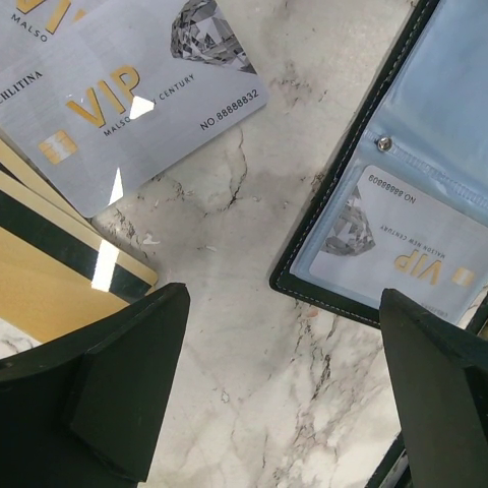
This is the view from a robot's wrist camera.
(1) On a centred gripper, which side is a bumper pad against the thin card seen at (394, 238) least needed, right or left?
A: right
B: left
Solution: B
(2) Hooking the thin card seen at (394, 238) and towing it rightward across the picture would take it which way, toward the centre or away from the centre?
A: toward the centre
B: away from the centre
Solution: B
